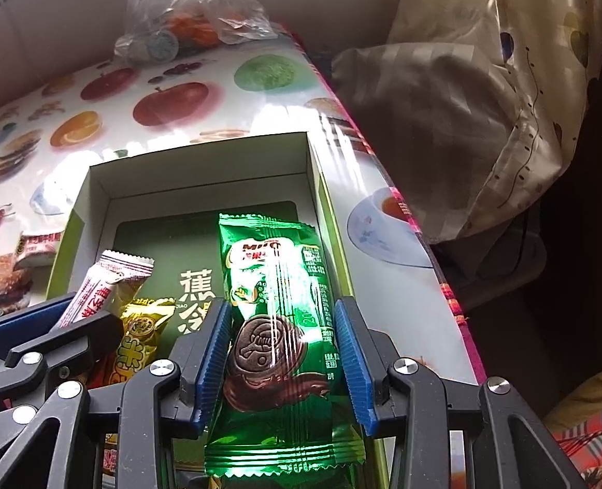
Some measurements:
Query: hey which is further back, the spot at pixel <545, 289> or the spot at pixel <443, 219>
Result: the spot at pixel <545, 289>
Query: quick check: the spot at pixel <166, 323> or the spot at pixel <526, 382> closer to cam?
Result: the spot at pixel <166, 323>
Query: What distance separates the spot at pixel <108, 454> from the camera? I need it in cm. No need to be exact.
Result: 9 centimetres
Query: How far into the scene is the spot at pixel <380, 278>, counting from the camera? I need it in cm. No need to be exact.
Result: 17 centimetres
